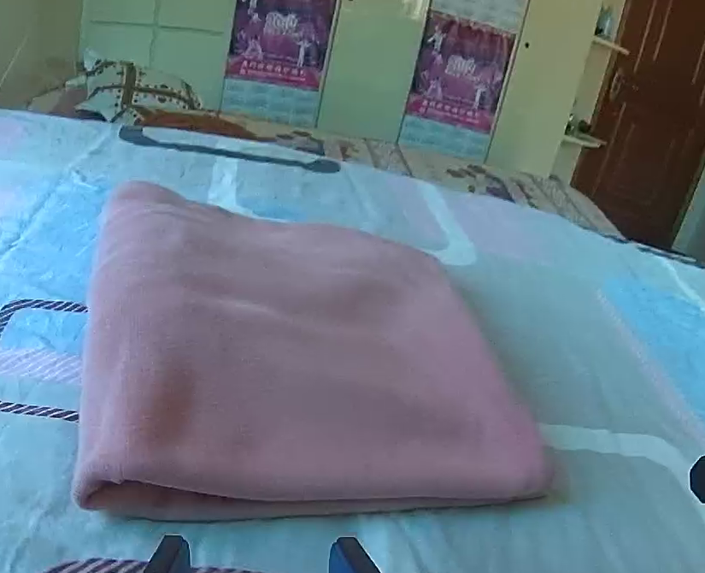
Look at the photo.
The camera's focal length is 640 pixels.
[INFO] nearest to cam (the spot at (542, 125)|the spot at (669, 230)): The spot at (542, 125).
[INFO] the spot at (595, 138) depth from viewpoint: 120.8 in.
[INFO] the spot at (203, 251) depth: 14.9 in.
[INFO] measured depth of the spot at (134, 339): 11.2 in.
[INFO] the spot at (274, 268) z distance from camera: 15.8 in.
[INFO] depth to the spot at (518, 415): 13.6 in.
